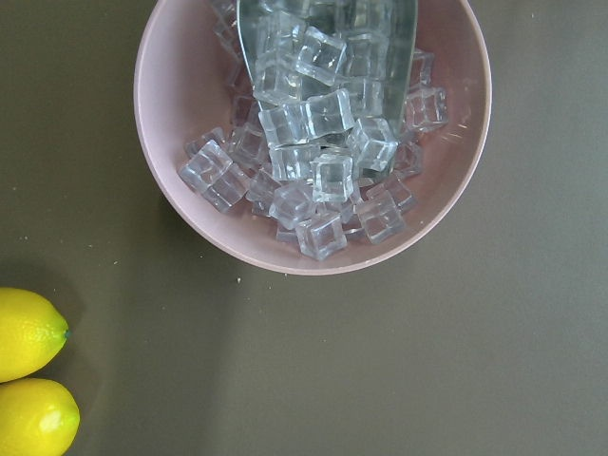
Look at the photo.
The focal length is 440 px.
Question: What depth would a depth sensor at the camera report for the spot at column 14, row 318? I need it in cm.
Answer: Its depth is about 31 cm.

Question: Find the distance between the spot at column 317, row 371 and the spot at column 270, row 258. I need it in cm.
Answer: 14 cm or so.

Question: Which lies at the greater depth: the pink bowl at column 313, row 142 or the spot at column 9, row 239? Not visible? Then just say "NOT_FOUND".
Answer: The spot at column 9, row 239 is further away.

